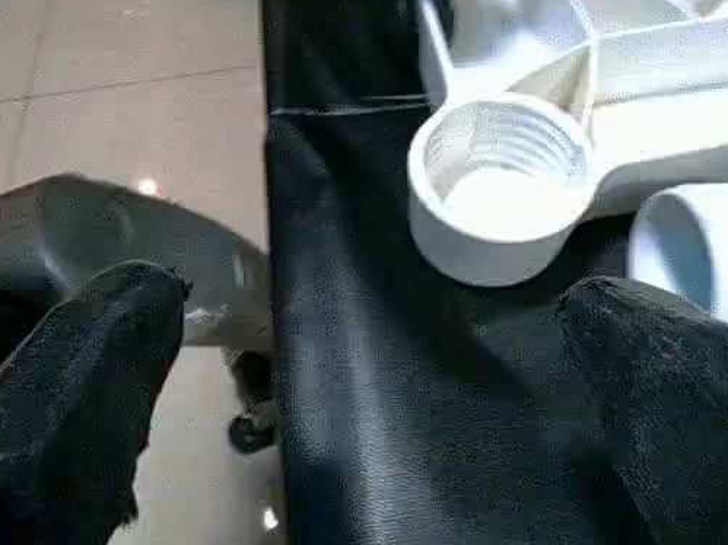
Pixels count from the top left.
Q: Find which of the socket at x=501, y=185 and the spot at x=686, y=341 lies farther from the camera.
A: the socket at x=501, y=185
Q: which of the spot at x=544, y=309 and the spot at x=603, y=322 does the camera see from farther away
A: the spot at x=544, y=309
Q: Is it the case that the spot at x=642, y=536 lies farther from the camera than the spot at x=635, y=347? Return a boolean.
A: true
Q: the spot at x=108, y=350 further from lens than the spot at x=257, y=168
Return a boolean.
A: false
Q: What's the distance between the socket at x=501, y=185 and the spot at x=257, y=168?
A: 92.0 cm
